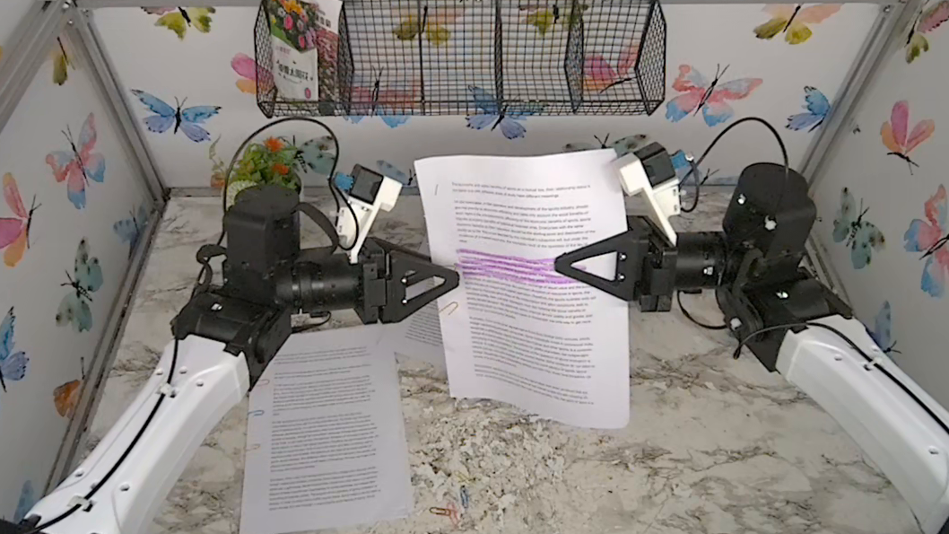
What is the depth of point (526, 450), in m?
0.924
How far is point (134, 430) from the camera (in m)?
0.478
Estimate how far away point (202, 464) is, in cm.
91.3
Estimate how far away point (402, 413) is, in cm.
95.7
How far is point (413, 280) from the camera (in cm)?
72.9
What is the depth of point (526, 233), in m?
0.655
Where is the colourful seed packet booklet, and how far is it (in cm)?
(296, 32), 91.6 cm
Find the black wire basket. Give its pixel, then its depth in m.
(398, 42), 1.001 m
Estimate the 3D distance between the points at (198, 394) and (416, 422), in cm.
47.8
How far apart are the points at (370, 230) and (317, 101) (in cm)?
35.5
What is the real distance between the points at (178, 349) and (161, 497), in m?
0.109
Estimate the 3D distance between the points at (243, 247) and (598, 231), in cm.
32.8
